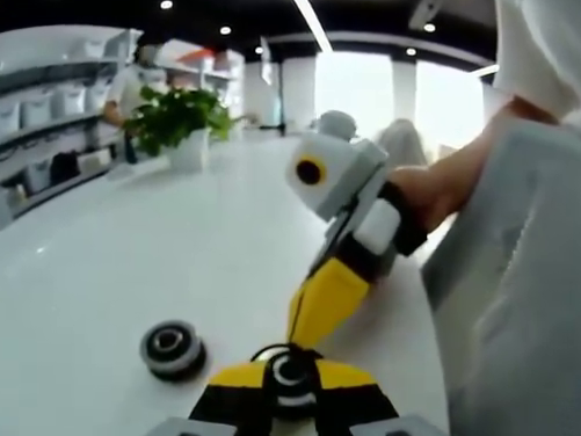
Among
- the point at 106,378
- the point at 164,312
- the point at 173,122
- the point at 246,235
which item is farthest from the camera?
the point at 173,122

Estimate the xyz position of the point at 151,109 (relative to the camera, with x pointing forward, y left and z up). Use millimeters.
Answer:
(619, 420, 346)

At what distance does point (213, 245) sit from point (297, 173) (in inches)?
5.47

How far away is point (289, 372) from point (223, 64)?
4.947 metres

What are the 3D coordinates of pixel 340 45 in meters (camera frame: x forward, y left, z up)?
(4.234, -1.054, 3.698)

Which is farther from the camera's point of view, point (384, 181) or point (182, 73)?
point (182, 73)

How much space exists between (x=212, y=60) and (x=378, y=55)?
3.249 metres

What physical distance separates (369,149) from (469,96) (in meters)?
5.583

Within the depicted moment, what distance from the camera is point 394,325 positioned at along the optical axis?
0.162 metres

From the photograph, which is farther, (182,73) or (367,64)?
(367,64)

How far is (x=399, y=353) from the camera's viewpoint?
0.451ft

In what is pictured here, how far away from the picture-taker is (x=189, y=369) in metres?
0.118

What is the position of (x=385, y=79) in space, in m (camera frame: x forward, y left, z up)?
(4.249, -1.942, 2.912)

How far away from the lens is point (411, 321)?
6.45 inches

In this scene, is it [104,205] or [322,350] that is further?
[104,205]

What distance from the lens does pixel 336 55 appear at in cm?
434.8

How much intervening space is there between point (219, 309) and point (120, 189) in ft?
2.078

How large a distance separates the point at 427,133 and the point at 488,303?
5.281m

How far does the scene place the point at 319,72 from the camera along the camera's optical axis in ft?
15.116

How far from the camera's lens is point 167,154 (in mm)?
726

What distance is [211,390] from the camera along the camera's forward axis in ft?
0.241

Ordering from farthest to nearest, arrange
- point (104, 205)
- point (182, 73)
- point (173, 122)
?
1. point (182, 73)
2. point (173, 122)
3. point (104, 205)

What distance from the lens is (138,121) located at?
24.89 inches
